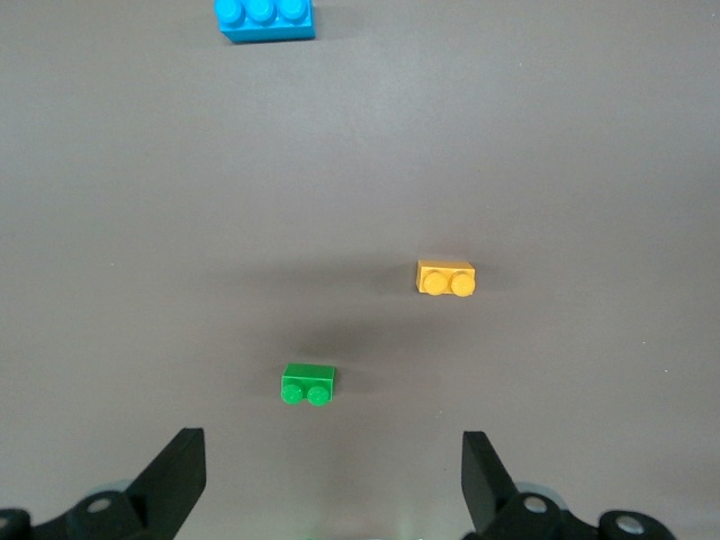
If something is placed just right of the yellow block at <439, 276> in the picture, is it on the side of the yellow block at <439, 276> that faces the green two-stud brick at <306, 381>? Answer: No.
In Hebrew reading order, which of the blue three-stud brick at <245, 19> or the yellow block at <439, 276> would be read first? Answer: The yellow block.
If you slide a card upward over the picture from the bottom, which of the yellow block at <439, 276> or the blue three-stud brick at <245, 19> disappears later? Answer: The blue three-stud brick.
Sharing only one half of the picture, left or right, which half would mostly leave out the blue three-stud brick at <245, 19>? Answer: Right.
